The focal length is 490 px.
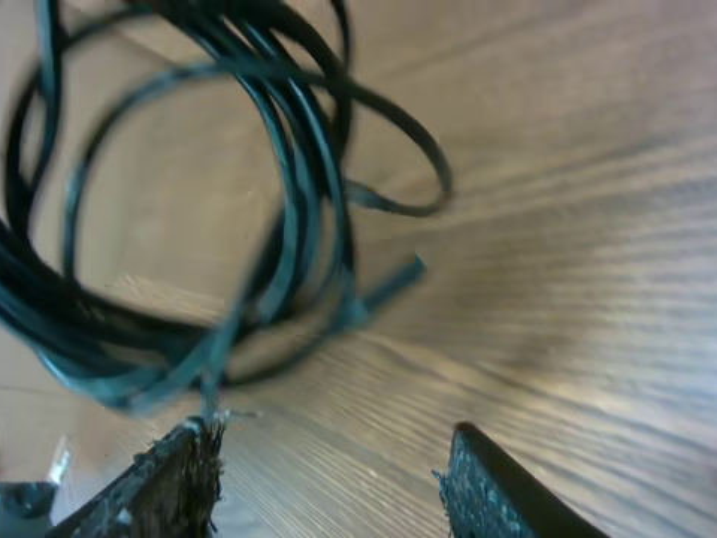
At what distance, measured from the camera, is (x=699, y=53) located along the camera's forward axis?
224mm

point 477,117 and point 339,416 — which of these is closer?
point 477,117

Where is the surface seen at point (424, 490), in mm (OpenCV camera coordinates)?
(37, 124, 273)

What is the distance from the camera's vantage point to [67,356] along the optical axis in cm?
13.9

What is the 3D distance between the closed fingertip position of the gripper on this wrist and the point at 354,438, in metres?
0.240

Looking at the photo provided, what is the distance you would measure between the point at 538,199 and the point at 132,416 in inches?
22.94

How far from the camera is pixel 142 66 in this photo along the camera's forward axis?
84.7 centimetres

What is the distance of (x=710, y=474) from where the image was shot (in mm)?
185

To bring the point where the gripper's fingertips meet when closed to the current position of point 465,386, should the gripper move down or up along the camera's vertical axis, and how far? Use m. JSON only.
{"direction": "down", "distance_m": 0.030}

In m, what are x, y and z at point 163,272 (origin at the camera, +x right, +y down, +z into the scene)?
(-0.273, 0.005, 0.668)

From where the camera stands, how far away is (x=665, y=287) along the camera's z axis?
0.692 feet

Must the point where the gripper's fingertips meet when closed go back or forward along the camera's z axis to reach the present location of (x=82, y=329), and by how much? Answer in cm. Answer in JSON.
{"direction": "forward", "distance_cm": 4.2}

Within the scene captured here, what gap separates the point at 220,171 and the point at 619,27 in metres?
0.466

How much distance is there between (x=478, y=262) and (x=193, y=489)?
233mm

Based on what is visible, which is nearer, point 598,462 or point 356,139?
point 598,462

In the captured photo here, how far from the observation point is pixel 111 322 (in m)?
0.142

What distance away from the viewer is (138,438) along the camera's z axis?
0.594 metres

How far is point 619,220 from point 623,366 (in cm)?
6.8

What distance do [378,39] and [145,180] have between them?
58.3 centimetres

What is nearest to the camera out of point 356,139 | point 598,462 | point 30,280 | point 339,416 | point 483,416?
point 30,280

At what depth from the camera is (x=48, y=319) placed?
0.431 feet

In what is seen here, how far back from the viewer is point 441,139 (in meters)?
0.331

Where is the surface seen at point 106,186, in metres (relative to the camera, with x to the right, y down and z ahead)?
(-0.445, -0.147, 0.835)

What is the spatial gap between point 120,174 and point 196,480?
2.935ft

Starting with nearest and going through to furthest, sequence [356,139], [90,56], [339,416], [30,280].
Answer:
[30,280]
[339,416]
[356,139]
[90,56]

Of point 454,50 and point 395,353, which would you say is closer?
point 395,353

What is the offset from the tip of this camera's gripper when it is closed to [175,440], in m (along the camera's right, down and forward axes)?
(-0.026, -0.007, -0.017)
